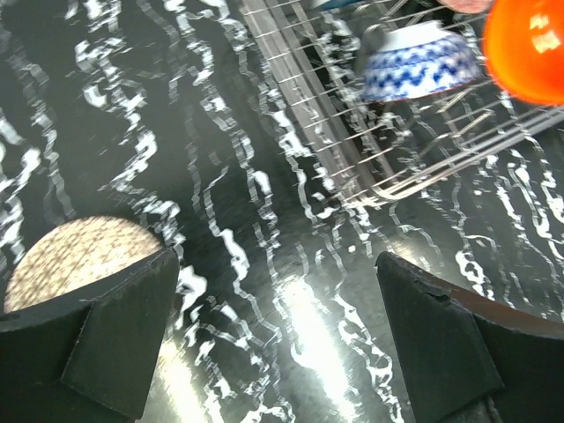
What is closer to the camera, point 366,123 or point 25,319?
point 25,319

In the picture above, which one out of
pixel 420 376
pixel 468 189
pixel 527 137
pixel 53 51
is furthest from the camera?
pixel 527 137

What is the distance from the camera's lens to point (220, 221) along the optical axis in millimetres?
352

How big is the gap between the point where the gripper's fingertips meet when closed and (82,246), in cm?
20.2

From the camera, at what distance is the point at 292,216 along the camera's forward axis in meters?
0.37

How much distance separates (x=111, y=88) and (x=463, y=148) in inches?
16.68

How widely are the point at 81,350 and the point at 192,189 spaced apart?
0.28 metres

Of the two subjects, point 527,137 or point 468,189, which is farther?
point 527,137

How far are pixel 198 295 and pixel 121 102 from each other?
217mm

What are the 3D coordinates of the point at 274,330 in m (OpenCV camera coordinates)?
(-0.009, 0.115, 0.338)

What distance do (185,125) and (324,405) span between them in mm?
319

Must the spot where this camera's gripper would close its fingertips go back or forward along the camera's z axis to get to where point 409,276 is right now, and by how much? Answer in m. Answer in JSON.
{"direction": "back", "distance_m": 0.036}

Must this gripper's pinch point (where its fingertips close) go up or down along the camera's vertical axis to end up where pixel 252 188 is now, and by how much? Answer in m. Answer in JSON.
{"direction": "up", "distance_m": 0.048}

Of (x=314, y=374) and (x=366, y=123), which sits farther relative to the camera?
(x=366, y=123)

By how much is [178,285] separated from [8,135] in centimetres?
22.0

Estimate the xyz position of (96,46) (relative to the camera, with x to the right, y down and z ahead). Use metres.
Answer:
(-0.202, -0.182, 0.368)

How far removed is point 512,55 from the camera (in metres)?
0.25

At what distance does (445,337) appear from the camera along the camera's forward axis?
87 millimetres

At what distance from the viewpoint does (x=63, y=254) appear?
268 mm

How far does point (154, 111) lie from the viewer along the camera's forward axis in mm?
365

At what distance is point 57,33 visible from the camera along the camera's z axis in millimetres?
362

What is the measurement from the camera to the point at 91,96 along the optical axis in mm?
354

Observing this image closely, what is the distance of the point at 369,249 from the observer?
38.0cm

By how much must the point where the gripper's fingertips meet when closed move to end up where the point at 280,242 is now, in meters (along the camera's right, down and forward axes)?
(-0.001, 0.010, 0.211)

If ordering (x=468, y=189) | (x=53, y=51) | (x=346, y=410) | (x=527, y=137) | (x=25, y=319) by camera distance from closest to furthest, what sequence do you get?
(x=25, y=319) → (x=346, y=410) → (x=53, y=51) → (x=468, y=189) → (x=527, y=137)

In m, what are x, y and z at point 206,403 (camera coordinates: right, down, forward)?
(-0.070, 0.172, 0.311)

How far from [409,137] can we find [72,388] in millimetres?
427
